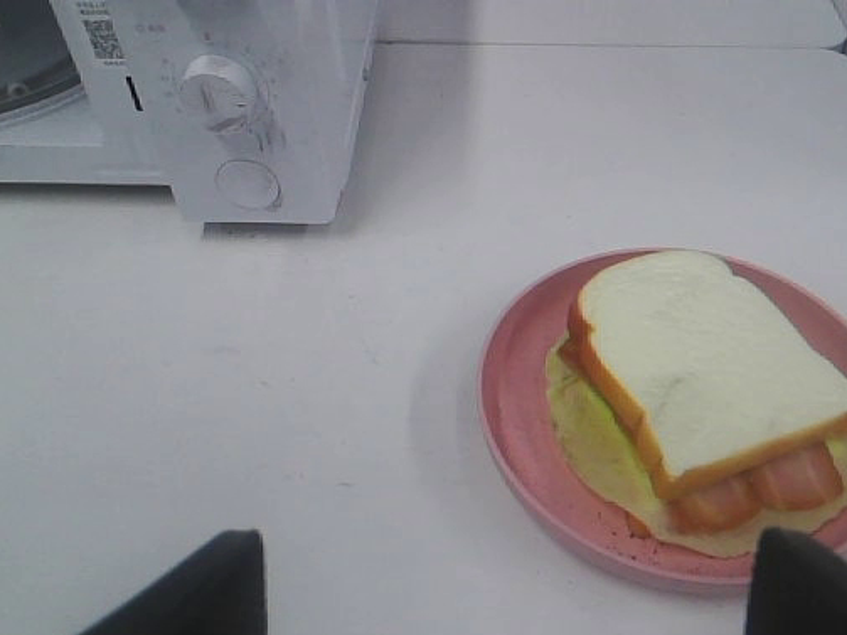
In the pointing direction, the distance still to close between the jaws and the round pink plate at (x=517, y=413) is 30.1 cm.
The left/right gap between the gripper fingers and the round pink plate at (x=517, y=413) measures 1.0 cm right.
